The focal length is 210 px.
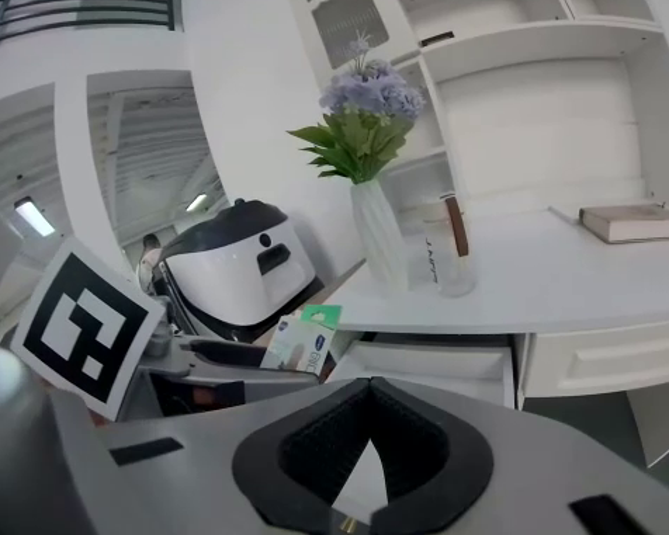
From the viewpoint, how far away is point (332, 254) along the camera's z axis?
108.9cm

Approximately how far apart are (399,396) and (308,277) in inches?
35.07

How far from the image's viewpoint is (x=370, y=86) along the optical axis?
215mm

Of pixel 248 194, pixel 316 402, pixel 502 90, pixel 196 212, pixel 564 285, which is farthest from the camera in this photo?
pixel 196 212

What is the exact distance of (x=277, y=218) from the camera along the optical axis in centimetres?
88.7

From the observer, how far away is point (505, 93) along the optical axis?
42.4 centimetres

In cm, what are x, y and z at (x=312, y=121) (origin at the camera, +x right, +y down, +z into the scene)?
(-11.4, -63.3, 83.7)

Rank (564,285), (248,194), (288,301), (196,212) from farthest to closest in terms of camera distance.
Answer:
(196,212) → (248,194) → (288,301) → (564,285)

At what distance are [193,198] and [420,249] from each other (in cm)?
556.4

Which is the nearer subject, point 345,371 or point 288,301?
point 345,371

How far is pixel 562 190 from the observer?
429mm

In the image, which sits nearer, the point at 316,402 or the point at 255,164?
the point at 316,402

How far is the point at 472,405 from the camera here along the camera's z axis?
2.51 inches

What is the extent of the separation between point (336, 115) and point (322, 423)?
0.322 metres

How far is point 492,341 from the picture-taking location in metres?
0.316

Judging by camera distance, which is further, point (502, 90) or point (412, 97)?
point (502, 90)

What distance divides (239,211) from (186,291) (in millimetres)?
352

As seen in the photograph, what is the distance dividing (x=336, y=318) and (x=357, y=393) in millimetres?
99

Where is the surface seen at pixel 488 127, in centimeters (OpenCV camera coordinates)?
(47.7, -46.9, 50.4)

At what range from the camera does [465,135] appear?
1.825 feet

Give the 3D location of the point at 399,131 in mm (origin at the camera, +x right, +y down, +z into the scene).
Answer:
(82, -186, 251)

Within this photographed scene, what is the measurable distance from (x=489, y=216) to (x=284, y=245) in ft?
2.595

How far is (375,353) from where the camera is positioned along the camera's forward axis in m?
0.456
